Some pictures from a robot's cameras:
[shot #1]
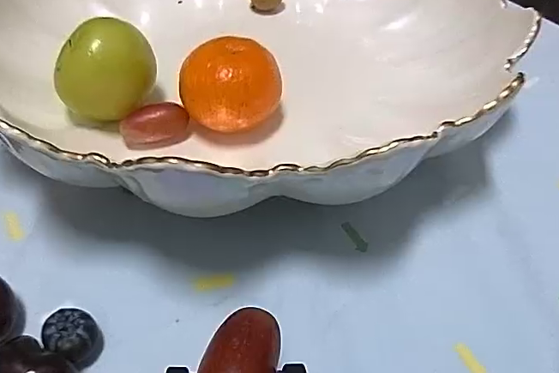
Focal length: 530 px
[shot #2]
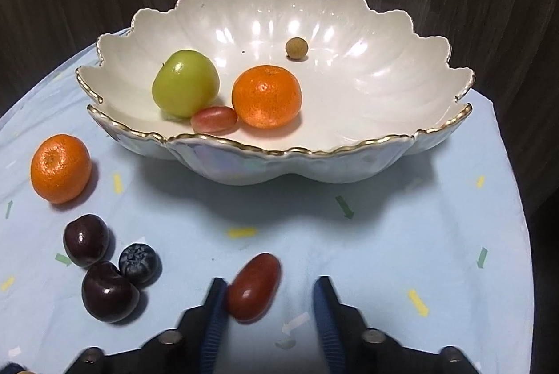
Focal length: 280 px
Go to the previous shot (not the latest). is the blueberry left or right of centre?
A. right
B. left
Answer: B
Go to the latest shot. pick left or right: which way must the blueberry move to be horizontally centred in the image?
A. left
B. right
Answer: B
